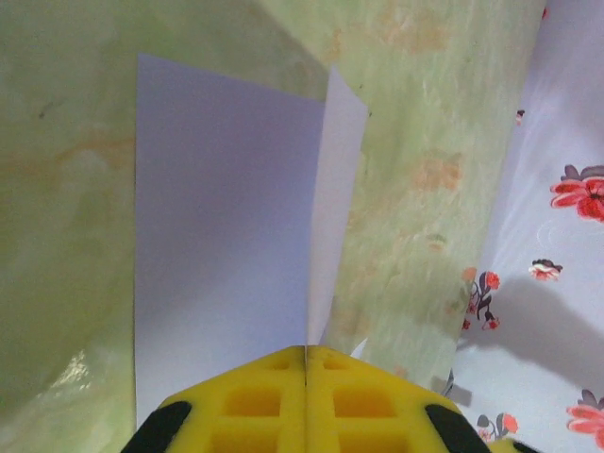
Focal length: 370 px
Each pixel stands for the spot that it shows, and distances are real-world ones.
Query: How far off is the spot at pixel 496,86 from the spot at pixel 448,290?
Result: 0.241 metres
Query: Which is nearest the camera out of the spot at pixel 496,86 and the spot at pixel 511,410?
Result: the spot at pixel 496,86
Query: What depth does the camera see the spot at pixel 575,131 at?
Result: 0.598 metres
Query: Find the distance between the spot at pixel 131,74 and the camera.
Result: 0.080 metres
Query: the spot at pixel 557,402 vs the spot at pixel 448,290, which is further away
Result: the spot at pixel 557,402
